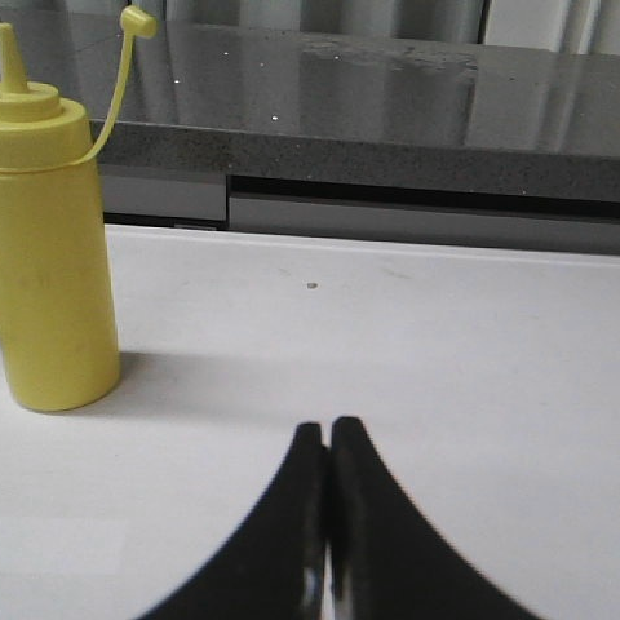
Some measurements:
Q1. Lateral offset, tool tip to the bottle?
Options: left: 142 mm | right: 142 mm
A1. left: 142 mm

Q2. How far must the jaws travel forward to reach the level of the bottle?
Options: 340 mm | 195 mm | 1026 mm | 590 mm
A2. 195 mm

Q3. In this wrist-cam shot, should you move up or down to point straight at the bottle?
Options: up | down
A3. up

